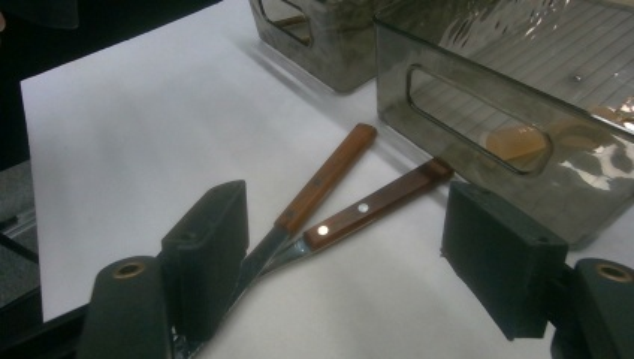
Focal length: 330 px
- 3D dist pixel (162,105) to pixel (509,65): 30.1 cm
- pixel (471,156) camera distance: 18.2 cm
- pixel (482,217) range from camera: 8.1 cm
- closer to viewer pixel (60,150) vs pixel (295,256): pixel (295,256)
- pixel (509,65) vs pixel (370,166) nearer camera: pixel (370,166)
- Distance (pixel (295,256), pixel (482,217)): 11.7 cm
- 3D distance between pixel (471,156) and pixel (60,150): 32.5 cm
